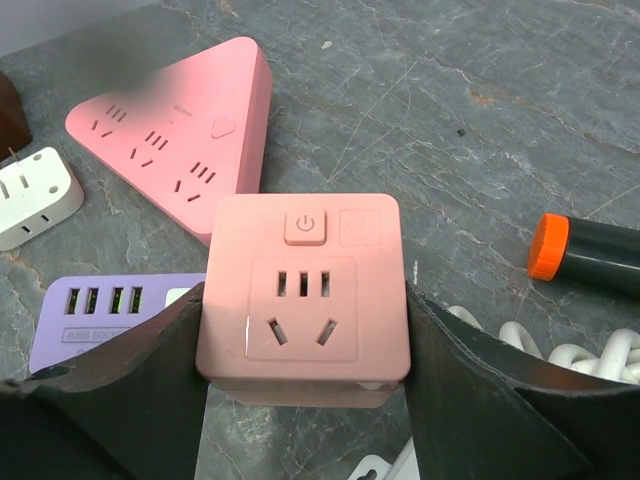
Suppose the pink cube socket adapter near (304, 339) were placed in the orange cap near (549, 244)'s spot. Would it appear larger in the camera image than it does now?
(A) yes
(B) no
(B)
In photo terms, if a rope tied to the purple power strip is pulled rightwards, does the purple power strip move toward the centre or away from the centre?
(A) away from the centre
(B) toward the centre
(B)
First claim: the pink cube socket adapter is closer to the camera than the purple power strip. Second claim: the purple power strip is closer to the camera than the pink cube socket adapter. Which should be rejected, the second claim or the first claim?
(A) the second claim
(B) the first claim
(A)
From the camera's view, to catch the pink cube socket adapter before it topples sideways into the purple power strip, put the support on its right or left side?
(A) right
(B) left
(B)
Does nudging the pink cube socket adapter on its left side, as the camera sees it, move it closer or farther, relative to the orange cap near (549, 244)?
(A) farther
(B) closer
(B)
